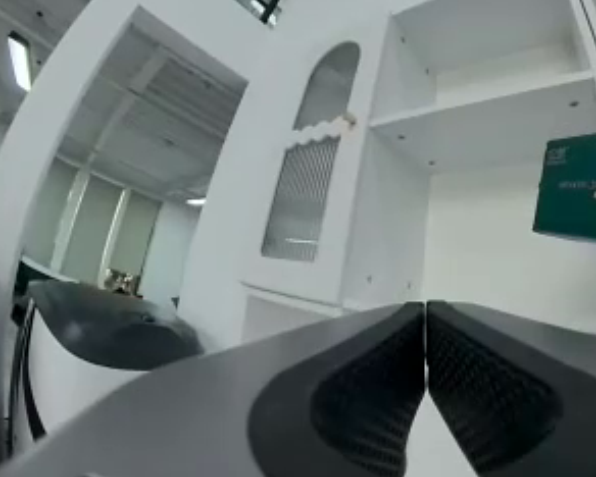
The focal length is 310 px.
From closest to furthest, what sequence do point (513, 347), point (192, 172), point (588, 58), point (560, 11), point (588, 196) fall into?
point (513, 347)
point (588, 196)
point (588, 58)
point (560, 11)
point (192, 172)

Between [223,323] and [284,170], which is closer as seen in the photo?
[284,170]

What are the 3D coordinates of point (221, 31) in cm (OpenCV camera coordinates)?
(-54.8, -118.9, 167.7)

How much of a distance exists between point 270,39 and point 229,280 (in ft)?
5.14

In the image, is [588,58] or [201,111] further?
[201,111]

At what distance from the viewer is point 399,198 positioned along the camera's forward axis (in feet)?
1.91

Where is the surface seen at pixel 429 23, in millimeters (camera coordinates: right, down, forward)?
(266, -482, 534)

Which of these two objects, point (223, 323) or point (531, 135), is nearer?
point (531, 135)

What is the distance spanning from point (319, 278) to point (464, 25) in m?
0.62

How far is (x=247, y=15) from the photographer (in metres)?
1.77

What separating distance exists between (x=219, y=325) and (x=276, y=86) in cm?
113.6

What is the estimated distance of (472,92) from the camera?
59.5 cm

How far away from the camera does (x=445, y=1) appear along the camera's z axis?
18.19 inches

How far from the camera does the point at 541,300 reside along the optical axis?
1.443ft

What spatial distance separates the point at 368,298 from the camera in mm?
519

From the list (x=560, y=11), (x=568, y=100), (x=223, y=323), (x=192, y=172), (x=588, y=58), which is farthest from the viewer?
(x=192, y=172)

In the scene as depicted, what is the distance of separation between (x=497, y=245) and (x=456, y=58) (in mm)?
488

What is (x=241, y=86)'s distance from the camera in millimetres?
1906

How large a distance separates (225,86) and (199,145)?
1723mm

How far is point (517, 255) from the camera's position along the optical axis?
19.09 inches

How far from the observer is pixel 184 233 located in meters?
5.85

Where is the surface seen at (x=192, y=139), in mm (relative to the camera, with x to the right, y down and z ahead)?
(-1199, -1027, 3447)

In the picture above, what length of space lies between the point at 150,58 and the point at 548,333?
251.4 cm
